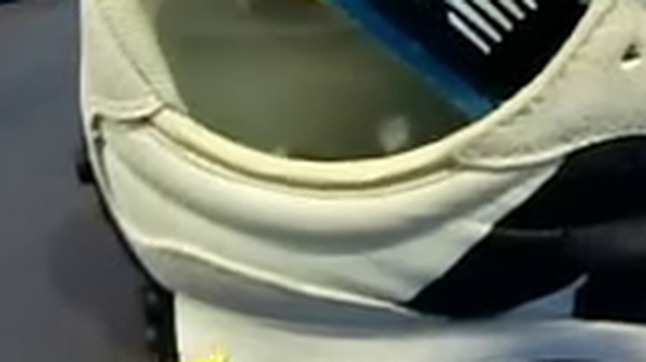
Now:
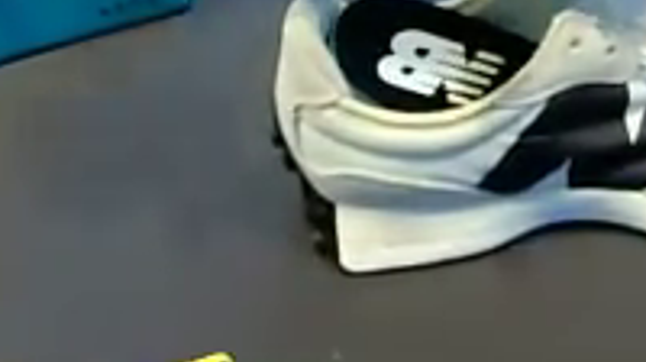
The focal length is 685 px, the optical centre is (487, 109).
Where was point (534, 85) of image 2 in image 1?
[540, 129]
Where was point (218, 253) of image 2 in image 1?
[27, 326]
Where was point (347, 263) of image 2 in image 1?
out of view
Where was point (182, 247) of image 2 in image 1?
out of view
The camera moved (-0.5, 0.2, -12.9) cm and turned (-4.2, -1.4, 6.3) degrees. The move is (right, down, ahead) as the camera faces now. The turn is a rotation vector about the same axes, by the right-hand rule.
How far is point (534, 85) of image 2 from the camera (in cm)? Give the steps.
Same point in image 1: (540, 129)
Lens distortion: small
Corrected for the turn = (540, 129) rotated by (4.2, 1.4, -6.3) degrees = (556, 72)
Parallax in x = 556 - 534 = 22 px
Pixels from centre = 556 - 487 = 69 px
Depth = (focal length · move right - pixels from centre · move ahead) / parallax = (685 · (-0.5) - 69 · (-12.9)) / 22 = (-342.5 - (-890.1)) / 22 = 547.6 / 22 = 24.9 cm
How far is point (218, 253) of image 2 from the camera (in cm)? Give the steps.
Same point in image 1: (27, 326)
Lens distortion: too large to triangulate
Estimated depth ≈ 31.9 cm
